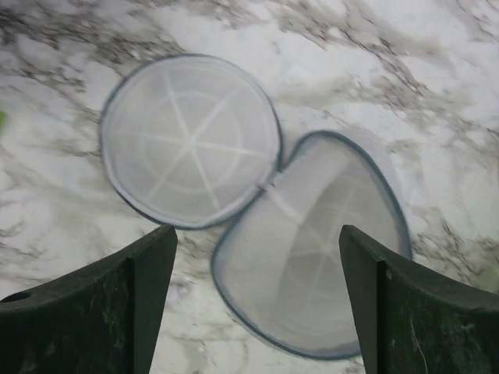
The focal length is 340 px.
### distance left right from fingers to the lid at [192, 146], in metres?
0.066 metres left

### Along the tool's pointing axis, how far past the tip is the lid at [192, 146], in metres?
0.154 metres

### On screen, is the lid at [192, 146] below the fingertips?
no

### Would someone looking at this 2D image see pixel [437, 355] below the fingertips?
yes

